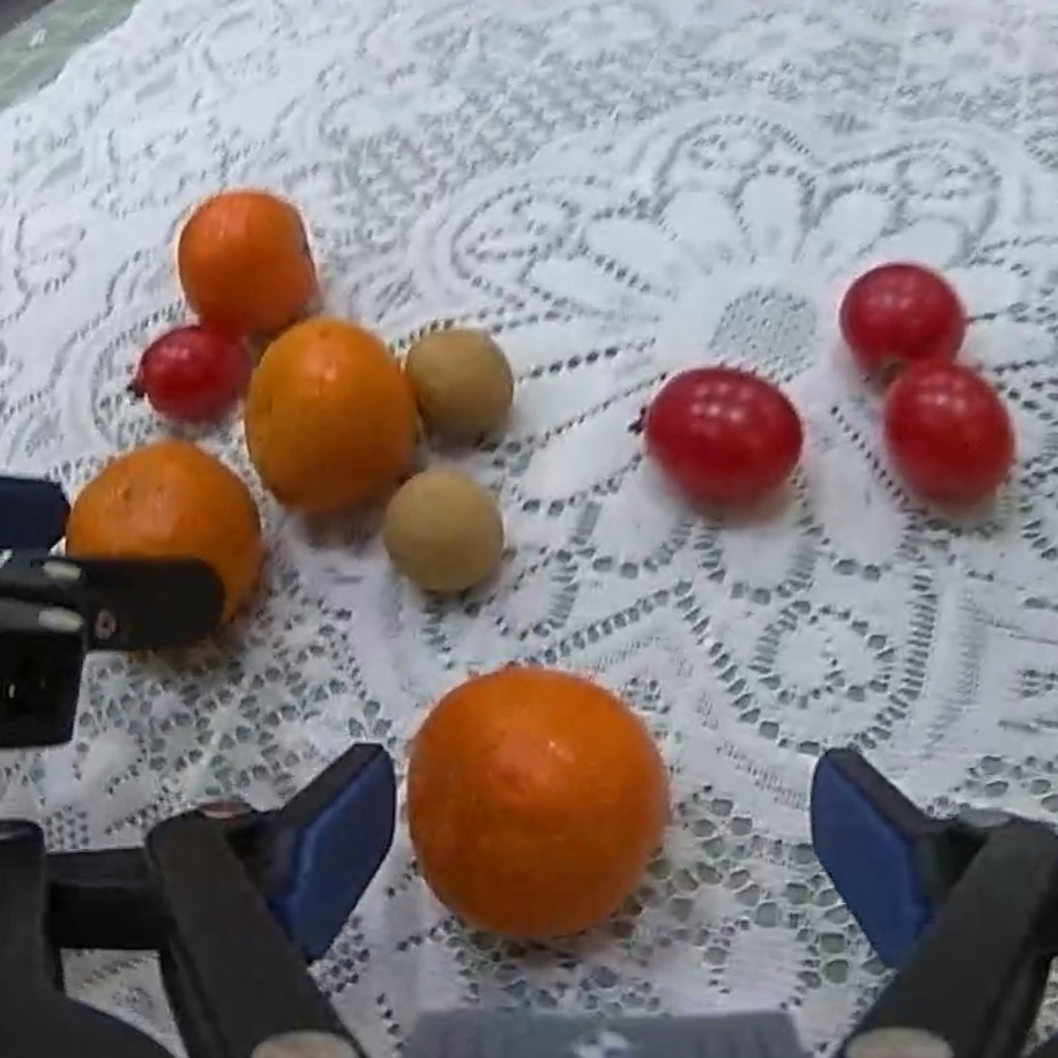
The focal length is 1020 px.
**Question:** What would you say the width of the red cherry tomato @ [721, 431] is? A rough figure will do. Write numbers in words.
**Answer:** three centimetres

**Question:** How far off is the red cherry tomato @ [721, 431] from whoever took this picture? A rough figure will do. Write numbers in words.
**Answer:** twenty-one centimetres

